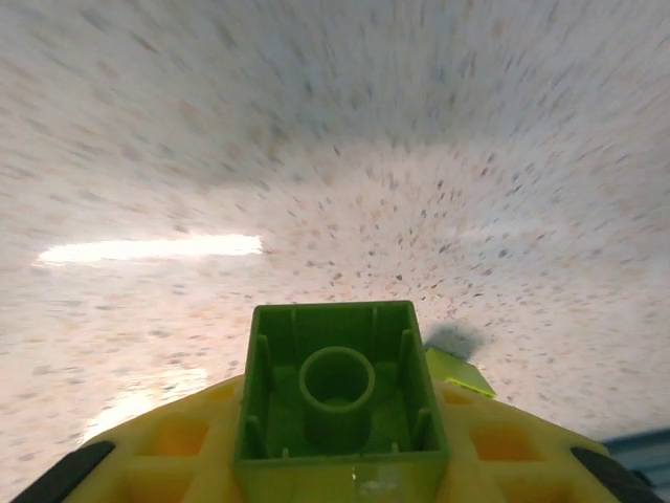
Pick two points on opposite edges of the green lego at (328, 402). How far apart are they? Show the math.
True span: about 3.2 cm
Edge pixels: (242, 402), (436, 402)
Apparent span = 436 - 242 = 194 px
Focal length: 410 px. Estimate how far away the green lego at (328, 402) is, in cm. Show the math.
Distance = focal length * true span / apparent span = 410 * 3.2 / 194 = 6.8 cm
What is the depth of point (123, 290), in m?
0.139
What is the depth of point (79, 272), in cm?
13.2
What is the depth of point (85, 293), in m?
0.136
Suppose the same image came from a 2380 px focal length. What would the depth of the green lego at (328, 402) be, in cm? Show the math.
Distance = focal length * true span / apparent span = 2380 * 3.2 / 194 = 39.3 cm
